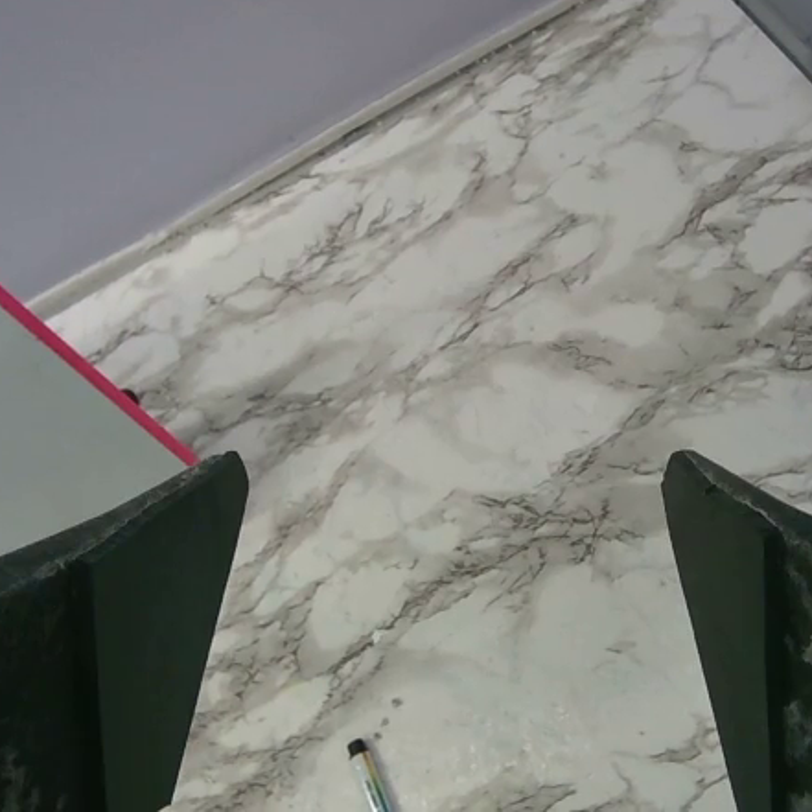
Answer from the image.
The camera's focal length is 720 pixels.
The separation between the fingertips and the marker measures 11.6 inches.
